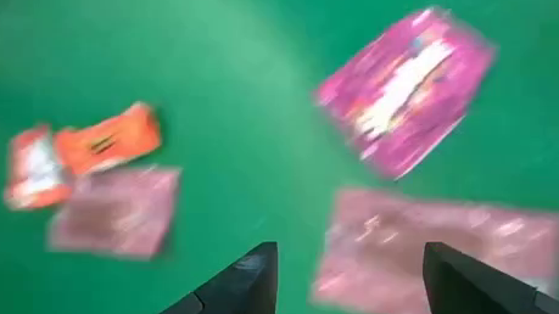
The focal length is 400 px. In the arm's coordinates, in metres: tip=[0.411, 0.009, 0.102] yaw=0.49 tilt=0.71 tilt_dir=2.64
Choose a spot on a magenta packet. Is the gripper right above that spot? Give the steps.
Magenta packet: pixel (404, 89)
Spot straight below the gripper: (430, 274)
Offset right in the picture ≈ -0.006 m
Offset up in the picture ≈ 0.094 m
Picture right, in the arm's axes = (cos(yaw), sin(yaw)) = (cos(0.49), sin(0.49)) = (0.882, 0.471)
Picture up, in the arm's axes = (-sin(yaw), cos(yaw)) = (-0.471, 0.882)
Move = offset right × picture right + offset up × picture up = -0.006 × (0.882, 0.471) + 0.094 × (-0.471, 0.882) = (-0.050, 0.080) m
New position = tip + move = (0.411, 0.009) + (-0.050, 0.080) = (0.361, 0.089) m
Distance to move = √((-0.050)² + 0.080²) = 0.094 m
Lined up (within 0.02 m)? 0.094 ≥ 0.02, so no
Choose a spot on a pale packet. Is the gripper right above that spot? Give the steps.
Pale packet: pixel (389, 250)
Spot straight below the gripper: (430, 274)
Offset right in the picture ≈ -0.019 m
Offset up in the picture ≈ 0.011 m
Picture right, in the arm's axes = (cos(yaw), sin(yaw)) = (cos(0.49), sin(0.49)) = (0.882, 0.471)
Picture up, in the arm's axes = (-sin(yaw), cos(yaw)) = (-0.471, 0.882)
Move = offset right × picture right + offset up × picture up = -0.019 × (0.882, 0.471) + 0.011 × (-0.471, 0.882) = (-0.022, 0.001) m
New position = tip + move = (0.411, 0.009) + (-0.022, 0.001) = (0.389, 0.010) m
Distance to move = √((-0.022)² + 0.001²) = 0.022 m
Lined up (within 0.02 m)? 0.022 ≥ 0.02, so no
